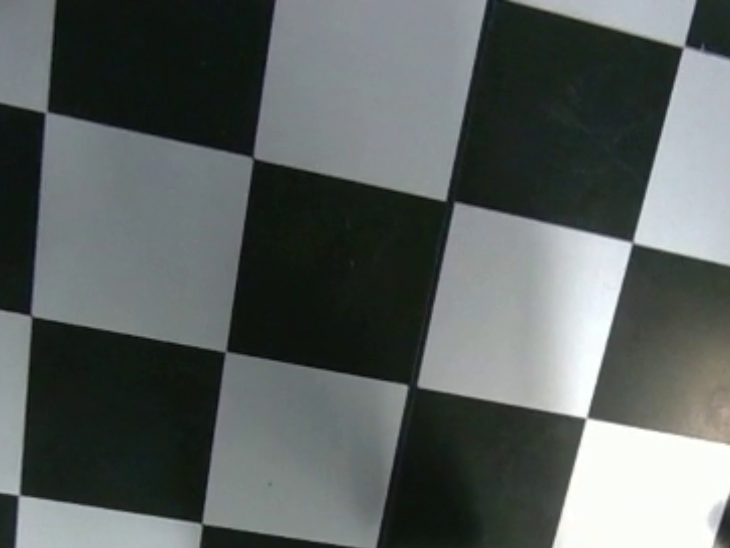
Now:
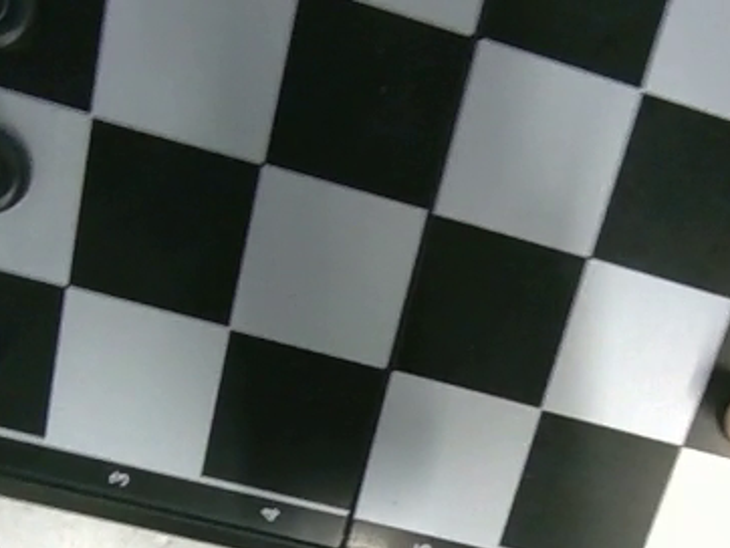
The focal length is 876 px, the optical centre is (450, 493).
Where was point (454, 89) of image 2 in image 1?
[430, 257]
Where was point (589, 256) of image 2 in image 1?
[586, 417]
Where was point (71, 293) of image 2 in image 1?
[24, 503]
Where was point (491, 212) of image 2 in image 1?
[477, 380]
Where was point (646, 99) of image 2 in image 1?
[637, 251]
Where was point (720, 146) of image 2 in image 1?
[719, 292]
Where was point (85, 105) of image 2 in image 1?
[24, 307]
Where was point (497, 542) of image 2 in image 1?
out of view
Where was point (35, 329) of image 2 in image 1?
out of view
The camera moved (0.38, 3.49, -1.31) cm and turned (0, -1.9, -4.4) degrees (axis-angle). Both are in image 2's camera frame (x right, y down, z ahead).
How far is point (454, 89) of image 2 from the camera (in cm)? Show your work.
In image 1: (430, 257)
Lens distortion: small
Without the rotation = (430, 257) rotated by (0, 1.9, 4.4) degrees = (477, 257)
Shift in y = 257 - 89 = 168 px
Pixels from centre = 257 - 493 = -236 px
Depth = (focal length · move down - pixels from centre · move ahead) / shift = (876 · 3.49 - (-236) · (-1.31)) / 168 = (3057.24 - 309.16) / 168 = 2748.08 / 168 = 16.4 cm
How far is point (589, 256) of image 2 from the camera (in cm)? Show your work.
In image 1: (586, 417)
Lens distortion: small
Without the rotation = (586, 417) rotated by (0, 1.9, 4.4) degrees = (621, 428)
Shift in y = 428 - 256 = 172 px
Pixels from centre = 428 - 493 = -65 px
Depth = (focal length · move down - pixels from centre · move ahead) / shift = (876 · 3.49 - (-65) · (-1.31)) / 172 = (3057.24 - 85.15) / 172 = 2972.09 / 172 = 17.3 cm
